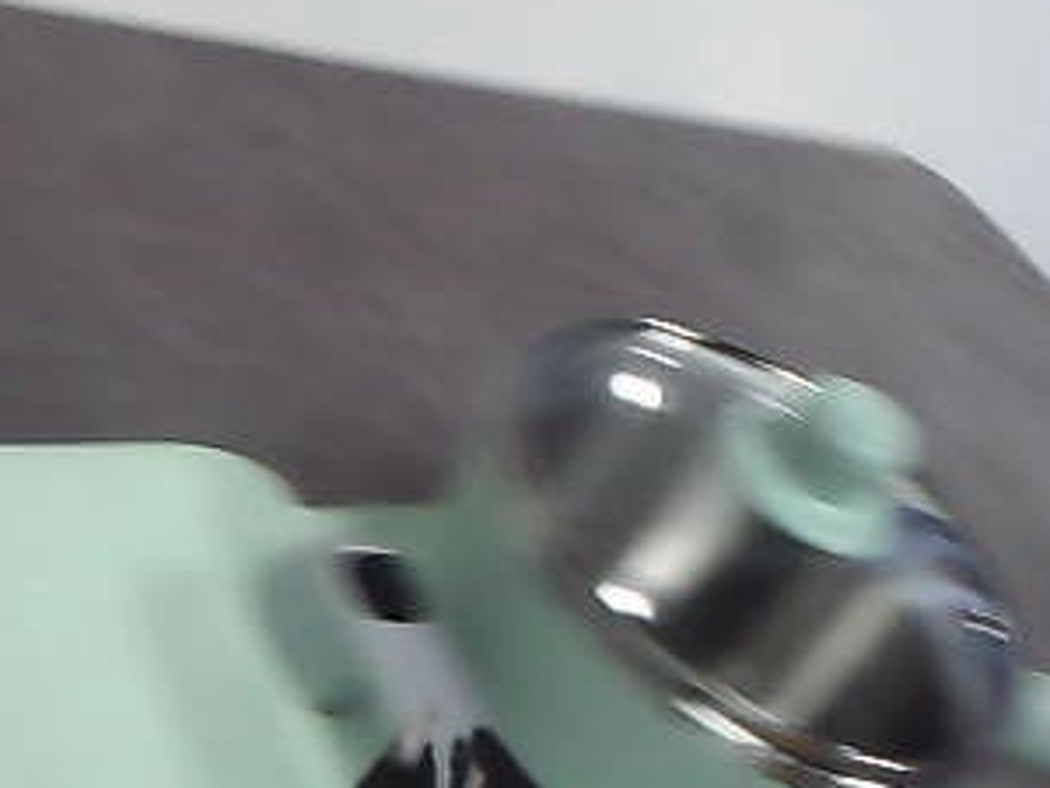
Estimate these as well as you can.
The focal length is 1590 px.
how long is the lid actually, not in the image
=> 15.0 cm, roughly.
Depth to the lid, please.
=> About 40.6 cm.
